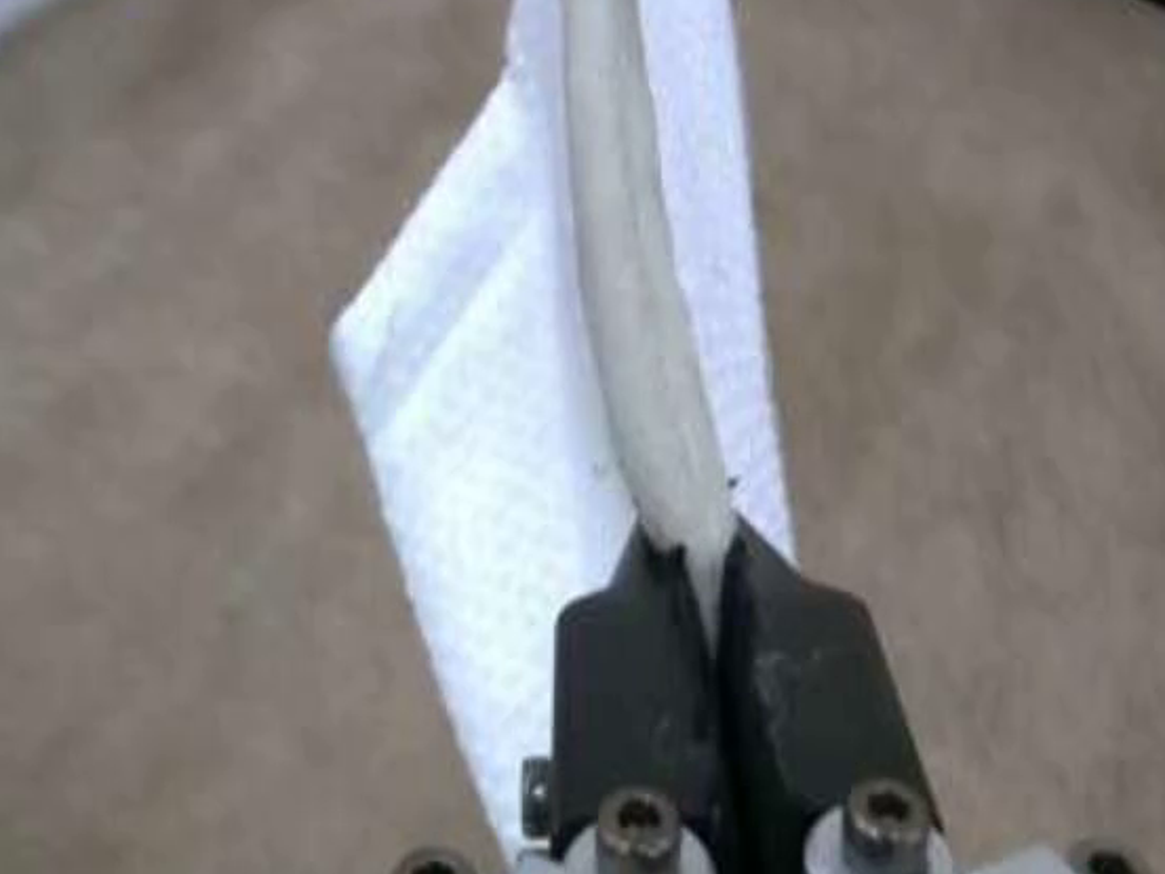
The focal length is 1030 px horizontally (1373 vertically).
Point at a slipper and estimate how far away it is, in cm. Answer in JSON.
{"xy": [618, 241], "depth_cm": 12.5}
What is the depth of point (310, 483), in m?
0.66
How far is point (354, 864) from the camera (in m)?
0.53
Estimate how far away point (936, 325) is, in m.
0.77
